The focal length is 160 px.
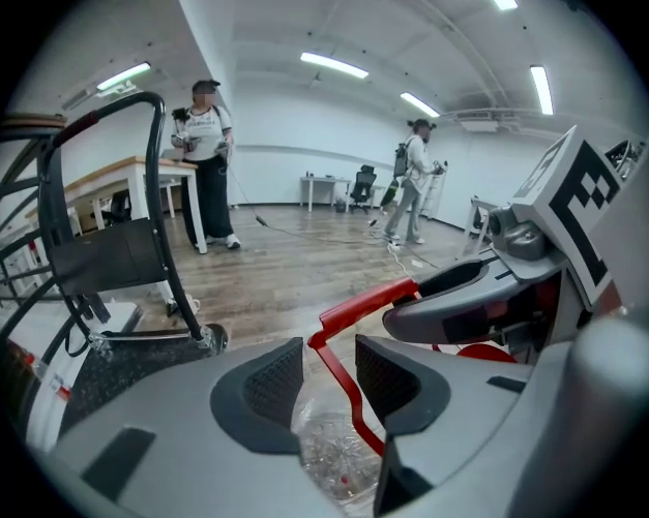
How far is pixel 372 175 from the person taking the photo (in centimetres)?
320.7

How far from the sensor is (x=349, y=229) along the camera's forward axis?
7.481 feet

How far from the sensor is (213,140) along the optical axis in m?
0.970

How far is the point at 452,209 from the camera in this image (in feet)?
11.989

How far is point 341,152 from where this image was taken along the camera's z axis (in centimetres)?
369.4

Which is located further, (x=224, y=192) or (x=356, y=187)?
(x=356, y=187)

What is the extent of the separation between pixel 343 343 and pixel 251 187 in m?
3.987

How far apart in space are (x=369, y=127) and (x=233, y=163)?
3654 mm

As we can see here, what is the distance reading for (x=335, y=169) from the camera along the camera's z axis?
3.879 metres

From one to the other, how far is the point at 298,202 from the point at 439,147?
15.143 feet

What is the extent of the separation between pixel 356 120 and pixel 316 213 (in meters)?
2.940

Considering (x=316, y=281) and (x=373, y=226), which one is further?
(x=373, y=226)

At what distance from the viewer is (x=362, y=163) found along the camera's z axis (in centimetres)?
400.8

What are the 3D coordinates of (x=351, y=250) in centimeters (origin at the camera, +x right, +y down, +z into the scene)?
(26.4, -8.1, 152.1)

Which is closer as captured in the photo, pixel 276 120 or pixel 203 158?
pixel 203 158

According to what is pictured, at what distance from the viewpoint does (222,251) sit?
4.217ft

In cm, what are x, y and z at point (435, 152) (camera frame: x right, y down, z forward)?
(342.2, -334.6, 371.0)
